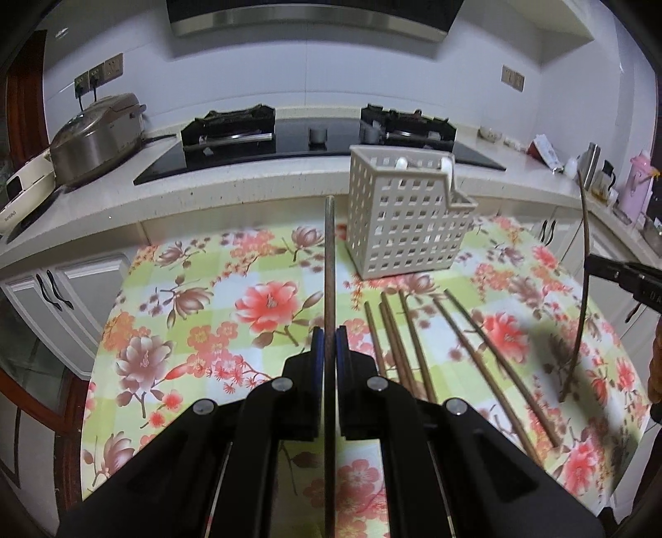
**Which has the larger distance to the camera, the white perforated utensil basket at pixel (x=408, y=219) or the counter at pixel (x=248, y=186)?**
The counter

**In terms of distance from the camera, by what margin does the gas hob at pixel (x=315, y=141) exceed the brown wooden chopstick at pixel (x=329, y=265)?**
25.7cm

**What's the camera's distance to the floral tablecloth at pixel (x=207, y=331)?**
25.1cm

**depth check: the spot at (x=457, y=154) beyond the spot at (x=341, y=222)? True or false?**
True

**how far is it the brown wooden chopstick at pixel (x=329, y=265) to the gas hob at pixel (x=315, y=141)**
34.6cm

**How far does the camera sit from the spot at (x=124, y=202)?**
28.8cm

